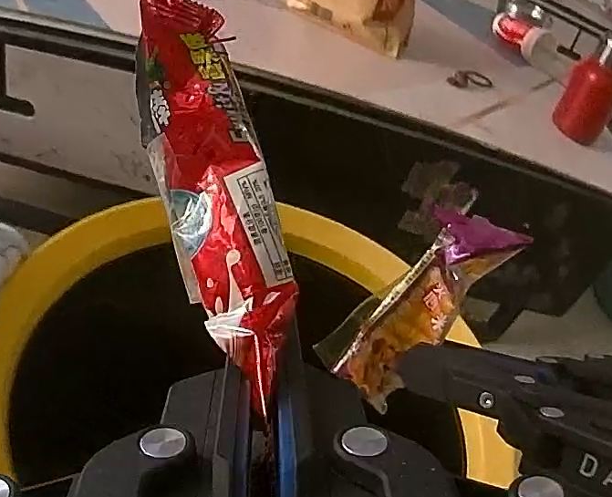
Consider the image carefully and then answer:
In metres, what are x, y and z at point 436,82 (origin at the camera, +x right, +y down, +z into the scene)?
(0.194, -0.240, 0.785)

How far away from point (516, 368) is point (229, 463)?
0.394ft

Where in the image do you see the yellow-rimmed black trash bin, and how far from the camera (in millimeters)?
(75, 251), 279 millimeters

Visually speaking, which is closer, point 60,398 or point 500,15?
point 60,398

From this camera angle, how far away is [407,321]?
19.5 cm

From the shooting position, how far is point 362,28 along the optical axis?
779 millimetres

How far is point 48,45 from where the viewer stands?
64.2cm

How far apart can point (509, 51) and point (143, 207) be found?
3.089 ft

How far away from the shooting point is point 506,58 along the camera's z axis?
979 millimetres

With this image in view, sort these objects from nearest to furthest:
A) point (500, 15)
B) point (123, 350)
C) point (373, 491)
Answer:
1. point (373, 491)
2. point (123, 350)
3. point (500, 15)

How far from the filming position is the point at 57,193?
0.933m

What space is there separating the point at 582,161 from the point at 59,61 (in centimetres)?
76.2

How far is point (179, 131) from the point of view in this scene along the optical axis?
118mm

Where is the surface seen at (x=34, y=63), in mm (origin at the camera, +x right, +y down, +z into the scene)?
(-364, -246, 664)

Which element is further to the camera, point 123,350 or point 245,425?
point 123,350

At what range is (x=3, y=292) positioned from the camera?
236 mm

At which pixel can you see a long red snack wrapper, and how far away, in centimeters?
(212, 187), 11.5 centimeters

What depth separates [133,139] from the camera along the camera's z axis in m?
0.751

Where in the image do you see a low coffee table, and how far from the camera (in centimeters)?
(89, 8), 65.9 centimeters
